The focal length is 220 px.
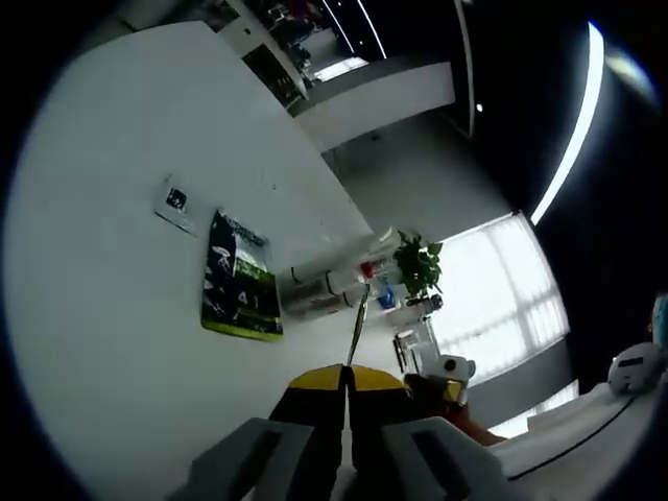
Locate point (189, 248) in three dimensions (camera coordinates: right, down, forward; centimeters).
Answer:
(-15.9, -1.6, 18.7)

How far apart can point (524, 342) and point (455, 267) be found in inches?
50.14

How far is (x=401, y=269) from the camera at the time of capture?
1.074 m

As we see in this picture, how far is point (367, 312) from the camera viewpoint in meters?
0.711

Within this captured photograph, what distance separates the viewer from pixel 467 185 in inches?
96.66

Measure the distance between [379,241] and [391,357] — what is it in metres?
0.660

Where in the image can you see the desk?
(104,313)

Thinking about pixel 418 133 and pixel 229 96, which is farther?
pixel 418 133

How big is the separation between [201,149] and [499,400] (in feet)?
9.799

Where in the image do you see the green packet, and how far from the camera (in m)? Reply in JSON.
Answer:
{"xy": [241, 292], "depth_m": 0.232}

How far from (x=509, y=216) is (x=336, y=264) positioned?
9.468ft

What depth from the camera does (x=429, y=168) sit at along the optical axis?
8.845 feet

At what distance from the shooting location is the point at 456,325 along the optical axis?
214.9 centimetres

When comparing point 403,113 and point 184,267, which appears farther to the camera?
point 403,113

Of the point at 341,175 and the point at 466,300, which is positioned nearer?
the point at 466,300

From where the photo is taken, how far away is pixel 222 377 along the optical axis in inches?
6.55

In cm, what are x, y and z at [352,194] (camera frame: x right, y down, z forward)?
(12.1, -98.9, 301.3)

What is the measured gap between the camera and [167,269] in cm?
15.4

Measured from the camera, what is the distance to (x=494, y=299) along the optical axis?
2.048m
